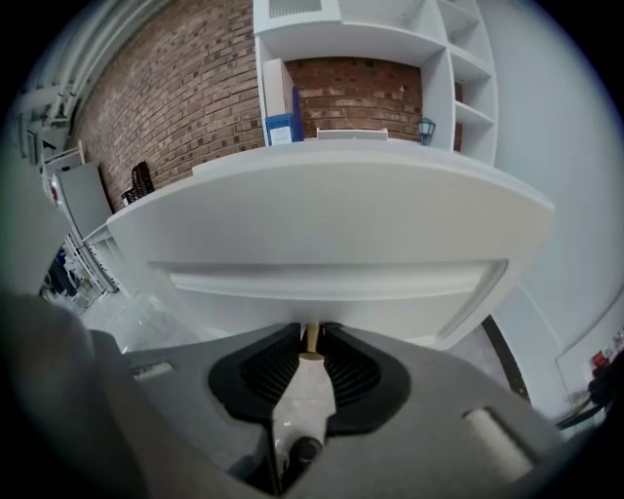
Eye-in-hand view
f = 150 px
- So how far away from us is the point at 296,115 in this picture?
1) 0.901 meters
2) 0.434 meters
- 2) 0.434 meters
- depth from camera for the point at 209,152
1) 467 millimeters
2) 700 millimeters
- 2) 700 millimeters
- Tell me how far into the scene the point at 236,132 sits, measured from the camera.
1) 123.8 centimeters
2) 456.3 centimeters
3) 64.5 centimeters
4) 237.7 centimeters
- 3) 64.5 centimeters
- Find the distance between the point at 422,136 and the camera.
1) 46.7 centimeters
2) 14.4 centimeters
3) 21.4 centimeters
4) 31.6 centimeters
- 1) 46.7 centimeters
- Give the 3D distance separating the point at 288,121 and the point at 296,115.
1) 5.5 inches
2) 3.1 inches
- 1) 5.5 inches
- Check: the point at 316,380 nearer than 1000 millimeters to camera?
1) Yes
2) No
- 1) Yes
